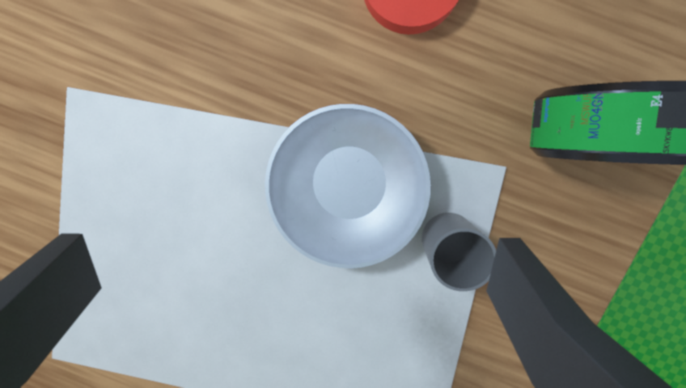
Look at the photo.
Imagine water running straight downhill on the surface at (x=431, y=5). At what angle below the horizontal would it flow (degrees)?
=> 0 degrees.
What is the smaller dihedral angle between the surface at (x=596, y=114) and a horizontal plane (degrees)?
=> 47 degrees.
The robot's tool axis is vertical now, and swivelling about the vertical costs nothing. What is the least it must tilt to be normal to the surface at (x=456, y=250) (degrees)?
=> 0 degrees.
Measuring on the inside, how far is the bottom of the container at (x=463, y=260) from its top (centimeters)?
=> 4.2 centimeters.
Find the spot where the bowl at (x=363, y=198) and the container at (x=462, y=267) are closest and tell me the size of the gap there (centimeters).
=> 0.8 centimeters.
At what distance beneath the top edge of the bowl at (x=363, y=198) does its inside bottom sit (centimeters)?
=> 2.6 centimeters.
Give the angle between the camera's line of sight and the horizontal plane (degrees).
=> 80 degrees.
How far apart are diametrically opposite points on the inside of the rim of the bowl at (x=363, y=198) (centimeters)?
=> 9.4 centimeters.
